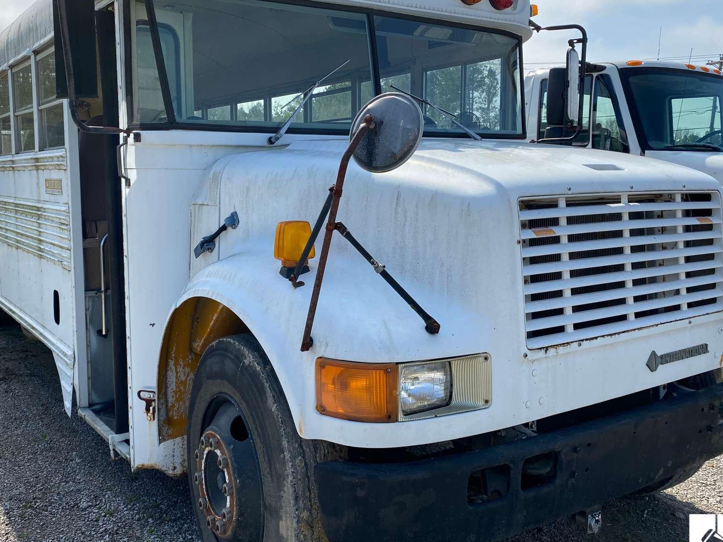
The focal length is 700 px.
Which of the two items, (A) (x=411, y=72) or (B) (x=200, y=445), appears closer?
(B) (x=200, y=445)

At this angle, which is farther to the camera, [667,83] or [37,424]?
[667,83]

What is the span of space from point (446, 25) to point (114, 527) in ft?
9.17

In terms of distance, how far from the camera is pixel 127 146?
2815 millimetres

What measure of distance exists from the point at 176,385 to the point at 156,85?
4.07 feet

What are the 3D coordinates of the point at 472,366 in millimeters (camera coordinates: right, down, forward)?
(301, 260, 1948)

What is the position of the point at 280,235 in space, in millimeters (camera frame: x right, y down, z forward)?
(-251, -109, 2142)

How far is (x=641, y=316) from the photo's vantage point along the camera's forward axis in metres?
2.29

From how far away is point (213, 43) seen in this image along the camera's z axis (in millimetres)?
2863

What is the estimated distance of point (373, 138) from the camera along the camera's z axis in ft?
6.01

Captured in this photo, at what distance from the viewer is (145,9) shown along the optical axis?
8.90 ft

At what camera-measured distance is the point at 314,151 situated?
8.80 feet

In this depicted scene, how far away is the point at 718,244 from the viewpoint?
8.26ft

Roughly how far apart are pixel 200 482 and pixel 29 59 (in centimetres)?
277

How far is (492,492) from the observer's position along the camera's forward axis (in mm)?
2034

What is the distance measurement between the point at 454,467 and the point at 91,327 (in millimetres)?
2325

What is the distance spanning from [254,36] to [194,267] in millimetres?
1016

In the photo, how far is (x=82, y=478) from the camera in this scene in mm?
3602

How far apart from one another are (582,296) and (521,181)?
0.39 metres

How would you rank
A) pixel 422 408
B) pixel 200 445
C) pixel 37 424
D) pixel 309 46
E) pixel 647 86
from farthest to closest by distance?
pixel 647 86
pixel 37 424
pixel 309 46
pixel 200 445
pixel 422 408

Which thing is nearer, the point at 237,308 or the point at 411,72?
the point at 237,308

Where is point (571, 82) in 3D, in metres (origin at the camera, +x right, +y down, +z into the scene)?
(1.07, -0.96, 3.61)

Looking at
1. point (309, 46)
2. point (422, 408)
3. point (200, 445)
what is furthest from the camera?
point (309, 46)
